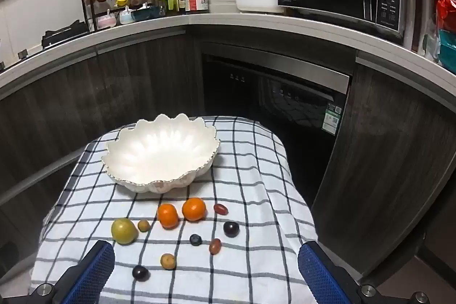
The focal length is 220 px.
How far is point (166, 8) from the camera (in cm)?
81.2
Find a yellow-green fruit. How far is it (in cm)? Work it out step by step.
Position in the image: (124, 231)
Edges: (113, 221), (134, 241)
Apparent span = sqrt((134 - 113)^2 + (241 - 221)^2) = 29 px
Real span: about 5.2 cm
Depth = focal length * real span / apparent span = 220 * 5.2 / 29 = 39.4 cm
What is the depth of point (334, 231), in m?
0.690
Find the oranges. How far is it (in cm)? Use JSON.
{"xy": [194, 209], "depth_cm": 41.1}
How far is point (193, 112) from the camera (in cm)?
101.8
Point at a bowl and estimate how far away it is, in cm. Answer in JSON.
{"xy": [163, 150], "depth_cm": 60.4}
